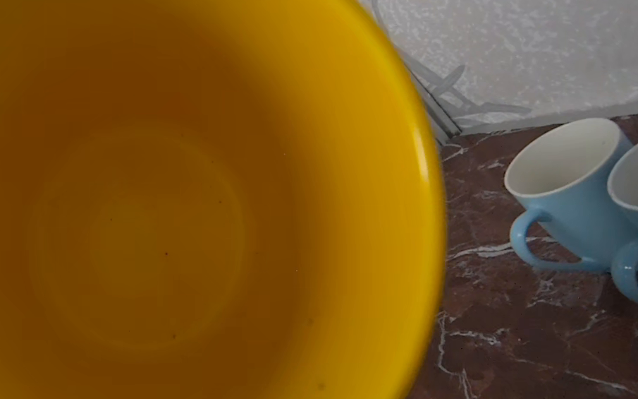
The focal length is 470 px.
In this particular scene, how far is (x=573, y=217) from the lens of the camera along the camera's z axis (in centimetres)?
46.0

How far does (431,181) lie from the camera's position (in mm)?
69

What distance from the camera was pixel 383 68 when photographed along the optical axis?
6.8 centimetres

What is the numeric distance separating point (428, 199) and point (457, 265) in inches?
23.10

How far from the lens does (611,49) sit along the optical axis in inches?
25.63

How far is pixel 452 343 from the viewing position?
0.554 metres

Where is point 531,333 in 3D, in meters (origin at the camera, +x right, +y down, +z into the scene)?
(0.177, 0.113, 0.509)

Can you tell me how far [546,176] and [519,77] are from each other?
0.318 meters

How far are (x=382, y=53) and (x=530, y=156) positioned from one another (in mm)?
471

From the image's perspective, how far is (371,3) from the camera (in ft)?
2.622

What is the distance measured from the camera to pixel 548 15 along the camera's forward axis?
0.658m

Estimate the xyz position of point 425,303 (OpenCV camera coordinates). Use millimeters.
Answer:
(12, 13, 69)

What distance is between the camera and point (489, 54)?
75.0 cm

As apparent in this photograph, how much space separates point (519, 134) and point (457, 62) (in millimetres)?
130

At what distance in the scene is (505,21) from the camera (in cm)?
69.6

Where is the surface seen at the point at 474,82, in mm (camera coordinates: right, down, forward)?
(210, -160, 809)

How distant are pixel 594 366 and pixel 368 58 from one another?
45.3 cm
